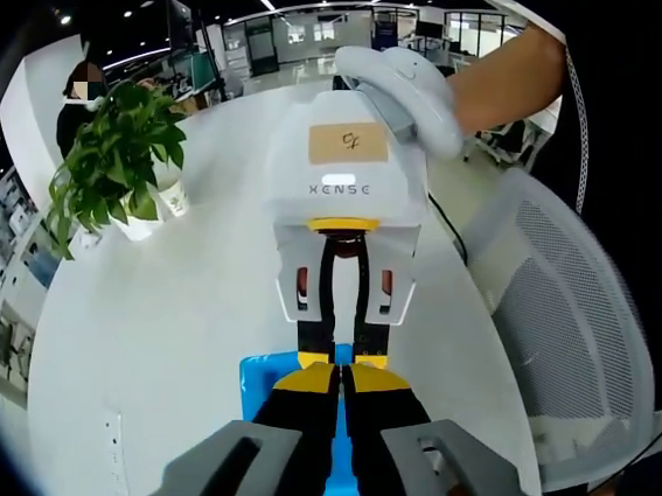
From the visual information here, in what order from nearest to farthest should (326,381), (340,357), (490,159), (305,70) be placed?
1. (326,381)
2. (340,357)
3. (490,159)
4. (305,70)

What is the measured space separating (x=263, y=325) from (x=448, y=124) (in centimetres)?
30.8

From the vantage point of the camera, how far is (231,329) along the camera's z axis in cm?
30.7

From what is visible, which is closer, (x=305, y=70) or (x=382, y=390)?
(x=382, y=390)

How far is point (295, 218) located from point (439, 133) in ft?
0.198

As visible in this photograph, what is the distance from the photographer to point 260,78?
4.139 meters

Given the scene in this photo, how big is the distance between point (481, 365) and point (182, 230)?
1.890 feet

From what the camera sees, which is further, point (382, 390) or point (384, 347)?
point (384, 347)

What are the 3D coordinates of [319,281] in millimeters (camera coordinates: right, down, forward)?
(-7, 20, 148)

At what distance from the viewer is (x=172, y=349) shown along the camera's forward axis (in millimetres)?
287

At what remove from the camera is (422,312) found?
29.8 cm

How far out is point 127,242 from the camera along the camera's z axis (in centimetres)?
46.3

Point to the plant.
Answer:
(113, 169)

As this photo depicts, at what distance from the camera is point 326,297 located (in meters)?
0.151

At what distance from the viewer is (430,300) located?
0.307m

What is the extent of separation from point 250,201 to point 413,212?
0.456m

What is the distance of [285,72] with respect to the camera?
4.195m

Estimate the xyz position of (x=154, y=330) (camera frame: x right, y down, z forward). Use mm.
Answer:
(-287, 131, 308)
